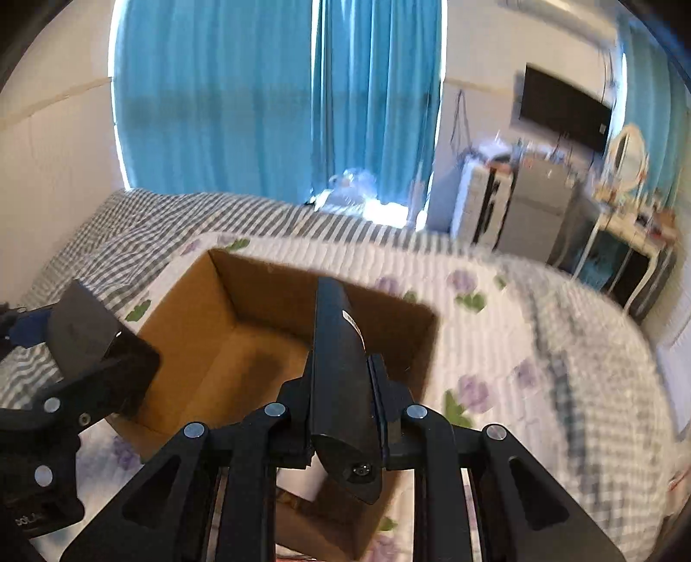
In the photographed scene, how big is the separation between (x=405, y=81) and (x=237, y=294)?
6.471 ft

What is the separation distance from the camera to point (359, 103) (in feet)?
5.385

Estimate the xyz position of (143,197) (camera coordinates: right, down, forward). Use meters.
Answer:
(-0.607, -0.280, 0.598)

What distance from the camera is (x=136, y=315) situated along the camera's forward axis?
0.280 m

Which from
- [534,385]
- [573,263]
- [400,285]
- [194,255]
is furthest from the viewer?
[573,263]

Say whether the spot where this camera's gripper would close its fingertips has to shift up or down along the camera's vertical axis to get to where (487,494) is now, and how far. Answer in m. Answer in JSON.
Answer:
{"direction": "down", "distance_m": 0.017}

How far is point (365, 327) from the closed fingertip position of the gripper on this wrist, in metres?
0.105

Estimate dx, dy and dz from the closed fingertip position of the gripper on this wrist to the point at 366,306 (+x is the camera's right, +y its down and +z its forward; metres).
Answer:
(0.016, -0.024, 0.083)

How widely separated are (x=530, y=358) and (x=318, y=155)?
2.092 metres

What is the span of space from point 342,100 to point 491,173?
1.231 m

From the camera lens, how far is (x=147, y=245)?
388 mm

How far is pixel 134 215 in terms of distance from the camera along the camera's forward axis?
0.529 meters

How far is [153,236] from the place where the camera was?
0.414 m

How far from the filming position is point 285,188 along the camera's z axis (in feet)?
5.637

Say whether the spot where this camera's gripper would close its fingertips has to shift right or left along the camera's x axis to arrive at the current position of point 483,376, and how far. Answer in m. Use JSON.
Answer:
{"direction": "right", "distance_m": 0.149}

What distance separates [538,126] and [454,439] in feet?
6.668

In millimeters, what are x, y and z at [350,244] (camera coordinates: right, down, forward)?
(8, -70, 402)

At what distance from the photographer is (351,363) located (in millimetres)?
102

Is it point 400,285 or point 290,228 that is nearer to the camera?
point 400,285

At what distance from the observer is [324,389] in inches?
3.26

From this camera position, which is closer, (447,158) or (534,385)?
(534,385)

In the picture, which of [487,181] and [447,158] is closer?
[487,181]

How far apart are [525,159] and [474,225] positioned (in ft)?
1.748

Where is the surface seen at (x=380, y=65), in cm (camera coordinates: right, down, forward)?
(25.6, -162.4, 140.7)

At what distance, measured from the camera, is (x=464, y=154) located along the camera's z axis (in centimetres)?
155.5

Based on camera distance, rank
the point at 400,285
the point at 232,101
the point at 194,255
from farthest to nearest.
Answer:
1. the point at 232,101
2. the point at 194,255
3. the point at 400,285

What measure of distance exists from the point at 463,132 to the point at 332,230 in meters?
1.652
